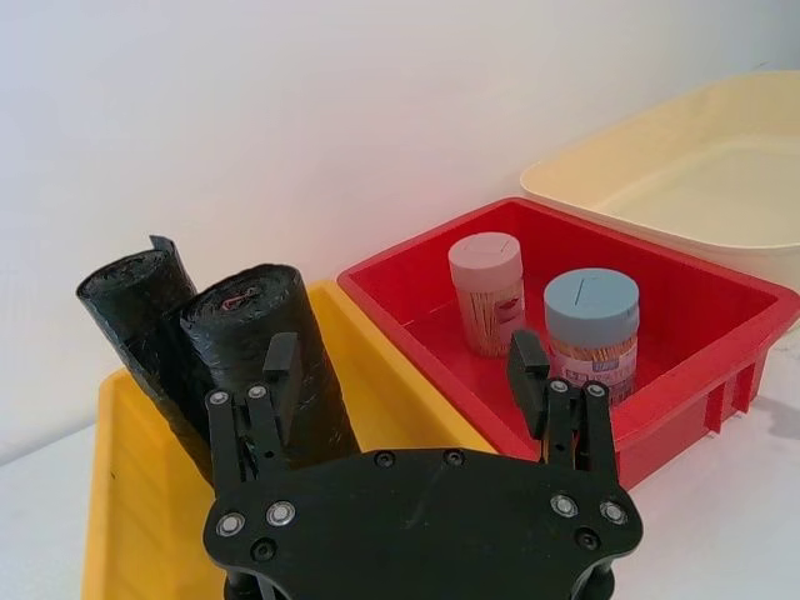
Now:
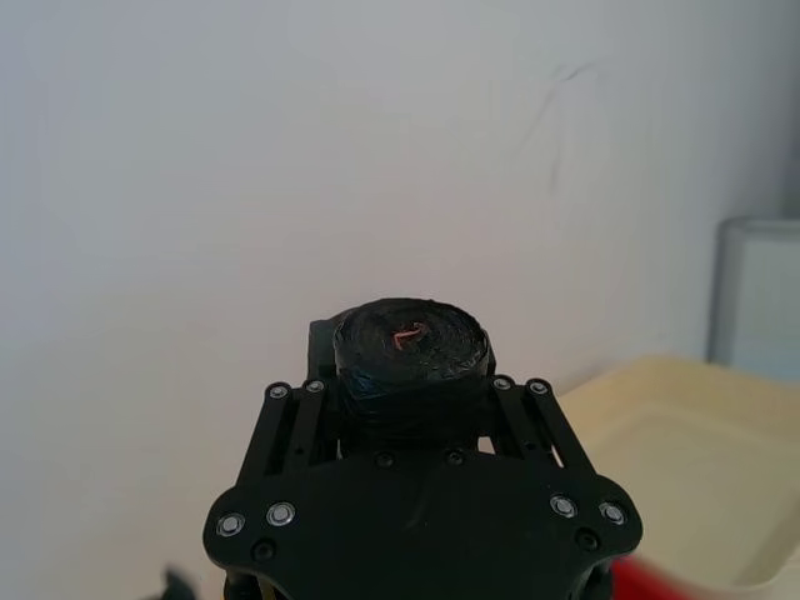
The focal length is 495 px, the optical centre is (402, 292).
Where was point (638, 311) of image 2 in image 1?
[678, 63]
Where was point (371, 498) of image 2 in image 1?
on the gripper
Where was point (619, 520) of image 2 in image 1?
on the gripper
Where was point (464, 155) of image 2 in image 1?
out of view
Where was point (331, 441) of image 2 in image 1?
moved
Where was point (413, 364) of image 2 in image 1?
moved
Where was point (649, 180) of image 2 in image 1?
out of view
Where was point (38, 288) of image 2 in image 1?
out of view
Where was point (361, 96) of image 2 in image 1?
out of view
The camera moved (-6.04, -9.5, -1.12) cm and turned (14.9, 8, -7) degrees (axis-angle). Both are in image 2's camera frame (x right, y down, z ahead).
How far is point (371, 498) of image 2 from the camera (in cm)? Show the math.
Match in image 1: it moves with the camera, so can't triangulate
Estimated depth ≈ 11.0 cm
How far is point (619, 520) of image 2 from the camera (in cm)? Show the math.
Match in image 1: it moves with the camera, so can't triangulate
Estimated depth ≈ 10.7 cm
